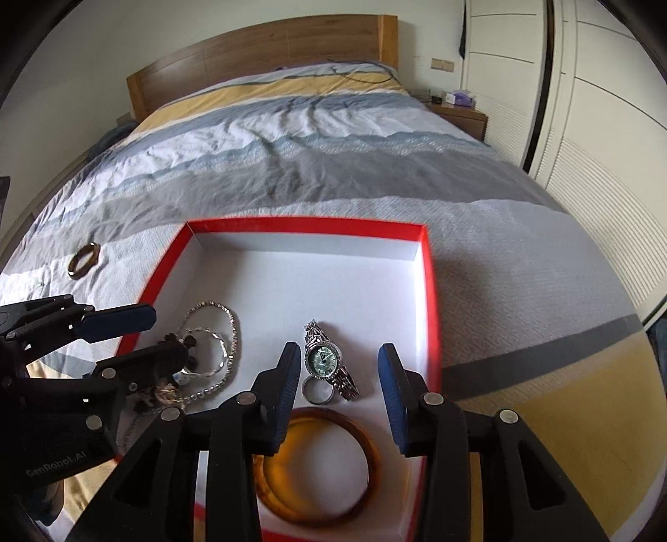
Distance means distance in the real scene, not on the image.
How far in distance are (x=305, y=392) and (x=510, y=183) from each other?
373mm

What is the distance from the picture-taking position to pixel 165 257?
0.176 meters

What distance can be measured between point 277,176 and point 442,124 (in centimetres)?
48.5

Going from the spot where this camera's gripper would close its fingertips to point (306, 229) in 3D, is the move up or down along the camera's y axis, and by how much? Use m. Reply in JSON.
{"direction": "up", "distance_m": 0.078}

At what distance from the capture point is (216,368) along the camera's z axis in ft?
0.509

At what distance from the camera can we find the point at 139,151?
2.135ft

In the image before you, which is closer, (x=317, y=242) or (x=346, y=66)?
(x=317, y=242)

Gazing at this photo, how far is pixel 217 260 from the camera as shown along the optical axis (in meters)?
0.212

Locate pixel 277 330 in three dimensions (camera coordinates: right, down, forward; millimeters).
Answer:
(-43, 32, 172)

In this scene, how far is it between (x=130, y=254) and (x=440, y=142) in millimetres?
514

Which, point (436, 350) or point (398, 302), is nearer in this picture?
point (436, 350)

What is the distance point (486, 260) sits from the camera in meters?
0.196

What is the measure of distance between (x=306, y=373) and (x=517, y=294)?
0.566ft

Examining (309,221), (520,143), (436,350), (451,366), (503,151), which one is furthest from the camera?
(503,151)

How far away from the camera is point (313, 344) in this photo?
0.154 meters

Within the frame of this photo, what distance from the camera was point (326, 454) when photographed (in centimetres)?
12.2

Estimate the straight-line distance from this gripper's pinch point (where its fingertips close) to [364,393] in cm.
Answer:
3.4

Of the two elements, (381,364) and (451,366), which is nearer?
(381,364)

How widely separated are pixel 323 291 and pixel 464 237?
0.138 m

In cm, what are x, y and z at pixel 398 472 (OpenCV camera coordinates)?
(3.2, 10.3, 11.1)

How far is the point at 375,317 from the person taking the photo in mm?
173

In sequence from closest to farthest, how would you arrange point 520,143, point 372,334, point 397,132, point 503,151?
point 372,334 < point 397,132 < point 520,143 < point 503,151

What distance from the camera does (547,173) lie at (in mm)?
785

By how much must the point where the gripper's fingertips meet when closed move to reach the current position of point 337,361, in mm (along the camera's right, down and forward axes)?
(-2, 9, 17)

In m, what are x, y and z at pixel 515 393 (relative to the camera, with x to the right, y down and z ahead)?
(0.112, 0.070, 0.125)

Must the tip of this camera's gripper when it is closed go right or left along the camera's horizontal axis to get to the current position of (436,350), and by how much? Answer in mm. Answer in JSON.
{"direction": "right", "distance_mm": 47}

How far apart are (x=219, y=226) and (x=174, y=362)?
129 millimetres
